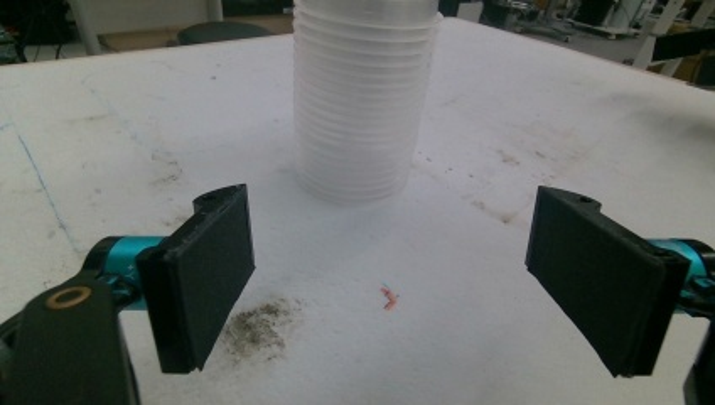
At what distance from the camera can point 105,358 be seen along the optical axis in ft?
0.160

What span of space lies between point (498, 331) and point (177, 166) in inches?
7.38

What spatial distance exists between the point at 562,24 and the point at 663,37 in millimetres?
4751

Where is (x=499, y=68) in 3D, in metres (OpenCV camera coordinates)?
(0.180, -0.166, 0.455)

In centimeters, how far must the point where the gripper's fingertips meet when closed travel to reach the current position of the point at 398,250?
6.5

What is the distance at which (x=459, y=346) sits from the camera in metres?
0.137

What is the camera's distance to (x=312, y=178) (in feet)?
0.652

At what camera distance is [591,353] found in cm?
14.1

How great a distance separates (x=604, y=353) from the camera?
7.5 centimetres

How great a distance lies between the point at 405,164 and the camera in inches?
8.18

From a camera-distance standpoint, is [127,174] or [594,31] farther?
[594,31]

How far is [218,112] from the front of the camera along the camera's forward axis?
0.889 feet

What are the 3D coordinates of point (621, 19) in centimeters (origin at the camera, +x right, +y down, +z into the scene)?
(314.0, -214.8, 428.2)

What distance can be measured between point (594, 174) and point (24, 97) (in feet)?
1.340

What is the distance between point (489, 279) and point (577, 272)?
85 millimetres

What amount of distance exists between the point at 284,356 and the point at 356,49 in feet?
0.407

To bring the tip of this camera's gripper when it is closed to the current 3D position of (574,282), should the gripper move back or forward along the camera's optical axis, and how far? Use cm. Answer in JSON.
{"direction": "back", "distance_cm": 2.7}

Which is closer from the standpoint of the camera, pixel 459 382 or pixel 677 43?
pixel 459 382

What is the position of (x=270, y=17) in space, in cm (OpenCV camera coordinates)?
(-59.4, -127.6, 253.0)

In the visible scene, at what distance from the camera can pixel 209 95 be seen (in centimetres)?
29.3

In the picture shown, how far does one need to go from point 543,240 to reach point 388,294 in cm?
7.3

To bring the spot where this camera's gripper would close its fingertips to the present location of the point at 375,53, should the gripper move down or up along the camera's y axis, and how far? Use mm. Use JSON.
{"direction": "up", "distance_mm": 70}

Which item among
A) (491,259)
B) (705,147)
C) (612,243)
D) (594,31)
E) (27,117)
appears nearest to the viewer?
(612,243)

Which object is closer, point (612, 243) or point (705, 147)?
point (612, 243)

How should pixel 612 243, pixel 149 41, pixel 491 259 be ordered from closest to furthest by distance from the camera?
pixel 612 243 < pixel 491 259 < pixel 149 41

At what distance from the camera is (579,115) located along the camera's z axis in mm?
352

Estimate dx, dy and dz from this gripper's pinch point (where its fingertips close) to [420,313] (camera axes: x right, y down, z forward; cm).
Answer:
(1.5, 3.9, 3.5)
